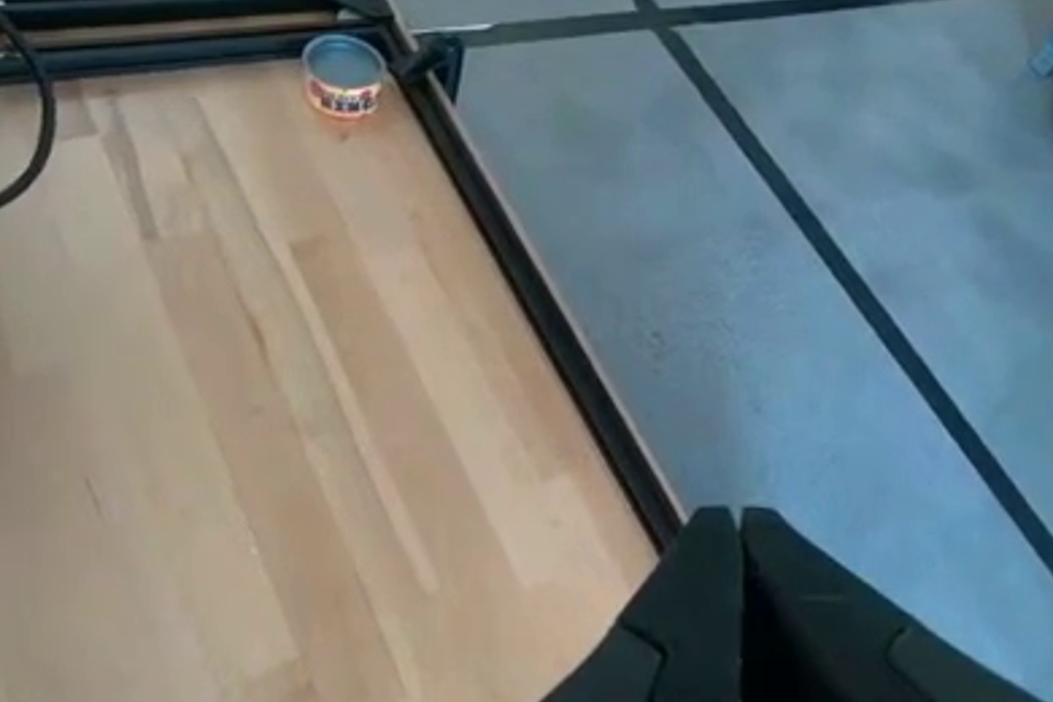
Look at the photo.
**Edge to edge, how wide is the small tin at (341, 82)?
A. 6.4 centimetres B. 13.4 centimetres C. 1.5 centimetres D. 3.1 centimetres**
A. 6.4 centimetres

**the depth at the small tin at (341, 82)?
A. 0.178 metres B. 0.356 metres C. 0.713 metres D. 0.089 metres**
C. 0.713 metres

